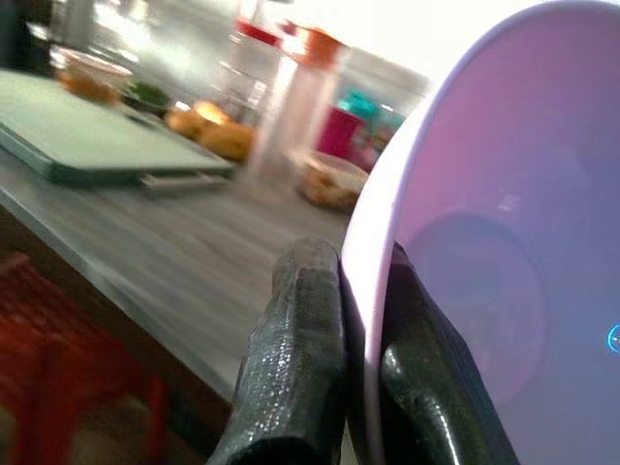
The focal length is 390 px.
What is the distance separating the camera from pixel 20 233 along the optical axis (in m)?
0.35

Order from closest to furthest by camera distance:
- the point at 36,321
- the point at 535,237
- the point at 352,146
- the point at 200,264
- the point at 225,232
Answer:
the point at 535,237, the point at 200,264, the point at 225,232, the point at 36,321, the point at 352,146

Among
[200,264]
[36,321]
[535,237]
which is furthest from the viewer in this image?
[36,321]

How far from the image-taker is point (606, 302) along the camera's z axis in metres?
0.15

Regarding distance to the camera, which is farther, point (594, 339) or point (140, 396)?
point (140, 396)

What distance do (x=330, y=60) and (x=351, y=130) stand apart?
26.0cm

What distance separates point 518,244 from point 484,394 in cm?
10.4

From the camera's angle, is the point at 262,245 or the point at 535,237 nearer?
the point at 535,237

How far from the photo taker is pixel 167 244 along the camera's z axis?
36.1cm

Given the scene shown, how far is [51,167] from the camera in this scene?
1.317ft

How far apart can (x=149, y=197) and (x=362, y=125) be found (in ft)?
1.73

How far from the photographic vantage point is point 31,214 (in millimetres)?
337

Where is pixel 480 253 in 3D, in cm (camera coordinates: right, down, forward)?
(6.1, 0.9, 14.0)

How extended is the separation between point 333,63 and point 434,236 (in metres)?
0.50

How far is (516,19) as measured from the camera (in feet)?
0.24

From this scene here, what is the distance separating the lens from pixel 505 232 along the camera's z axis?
143 mm

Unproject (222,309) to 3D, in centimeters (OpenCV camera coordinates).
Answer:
(-6.8, 6.3, 30.2)

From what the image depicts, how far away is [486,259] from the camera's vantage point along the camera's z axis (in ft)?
0.46

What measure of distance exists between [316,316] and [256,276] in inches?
12.33

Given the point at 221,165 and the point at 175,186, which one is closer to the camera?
the point at 175,186

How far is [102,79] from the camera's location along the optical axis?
681 millimetres

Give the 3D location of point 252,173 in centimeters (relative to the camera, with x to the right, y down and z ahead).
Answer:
(-8.9, -8.3, 60.2)

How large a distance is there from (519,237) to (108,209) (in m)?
0.36
